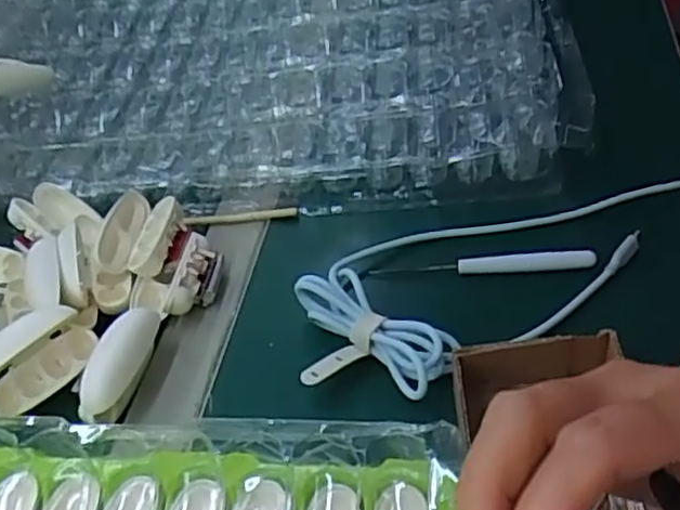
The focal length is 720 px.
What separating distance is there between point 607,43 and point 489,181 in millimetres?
665

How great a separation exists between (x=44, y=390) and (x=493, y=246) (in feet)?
0.923

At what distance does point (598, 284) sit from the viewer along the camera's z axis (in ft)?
1.342

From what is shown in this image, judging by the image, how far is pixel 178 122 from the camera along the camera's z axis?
0.555 meters

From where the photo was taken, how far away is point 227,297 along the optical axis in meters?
0.450

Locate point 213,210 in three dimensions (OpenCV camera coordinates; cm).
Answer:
(-8.6, -3.0, 50.2)

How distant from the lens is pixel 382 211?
490 millimetres

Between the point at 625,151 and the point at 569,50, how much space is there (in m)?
0.713

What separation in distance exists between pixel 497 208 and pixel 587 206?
5.7 cm

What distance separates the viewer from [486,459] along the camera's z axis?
186 mm

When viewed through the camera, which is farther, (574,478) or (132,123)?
(132,123)

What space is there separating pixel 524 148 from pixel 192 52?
309 mm

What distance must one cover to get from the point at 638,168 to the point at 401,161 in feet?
2.669

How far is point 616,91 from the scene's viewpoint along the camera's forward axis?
3.549ft

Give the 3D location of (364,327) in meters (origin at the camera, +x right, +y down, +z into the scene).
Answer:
(0.014, 0.039, 0.385)

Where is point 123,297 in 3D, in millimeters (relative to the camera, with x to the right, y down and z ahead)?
(-130, 26, 439)

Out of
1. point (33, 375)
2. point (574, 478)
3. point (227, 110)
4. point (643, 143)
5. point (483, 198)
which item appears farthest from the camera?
point (643, 143)

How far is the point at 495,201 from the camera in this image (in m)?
0.470

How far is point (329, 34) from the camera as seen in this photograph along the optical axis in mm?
591

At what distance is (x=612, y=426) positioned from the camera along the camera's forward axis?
0.181 metres

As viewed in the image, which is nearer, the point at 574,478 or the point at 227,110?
the point at 574,478

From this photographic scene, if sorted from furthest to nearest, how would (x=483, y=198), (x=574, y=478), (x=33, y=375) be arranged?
(x=483, y=198), (x=33, y=375), (x=574, y=478)

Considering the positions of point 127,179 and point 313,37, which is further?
point 313,37
